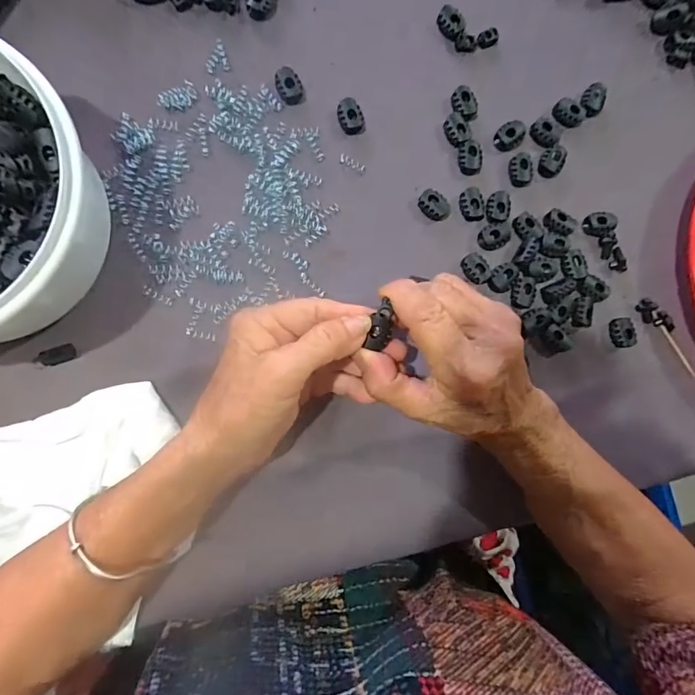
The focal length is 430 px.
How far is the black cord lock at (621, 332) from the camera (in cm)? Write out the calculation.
Opposite edges: (622, 317), (622, 348)
True size ≈ 2.3 cm
Size in the image = 348 − 317 = 31 px
Distance = focal length × true size ÷ size in the image = 430 × 2.3 ÷ 31 = 31.9 cm
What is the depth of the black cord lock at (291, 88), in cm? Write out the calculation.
Opposite edges: (280, 68), (298, 104)
True size ≈ 2.7 cm
Size in the image = √((298 − 280)² + (104 − 68)²) = 40 px
Distance = focal length × true size ÷ size in the image = 430 × 2.7 ÷ 40 = 29.0 cm
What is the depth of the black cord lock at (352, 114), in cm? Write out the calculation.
Opposite edges: (344, 98), (356, 134)
True size ≈ 2.7 cm
Size in the image = √((356 − 344)² + (134 − 98)²) = 38 px
Distance = focal length × true size ÷ size in the image = 430 × 2.7 ÷ 38 = 30.6 cm
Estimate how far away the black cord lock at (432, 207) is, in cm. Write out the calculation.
Opposite edges: (421, 193), (447, 218)
True size ≈ 2.5 cm
Size in the image = √((447 − 421)² + (218 − 193)²) = 36 px
Distance = focal length × true size ÷ size in the image = 430 × 2.5 ÷ 36 = 29.9 cm
